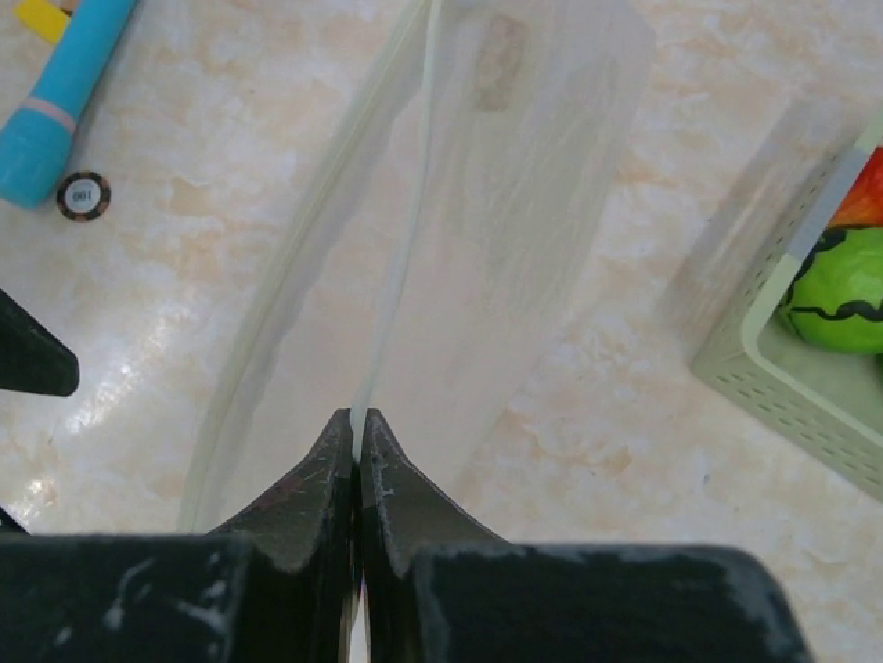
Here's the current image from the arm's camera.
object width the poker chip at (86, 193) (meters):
0.04
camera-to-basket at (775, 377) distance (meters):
0.32
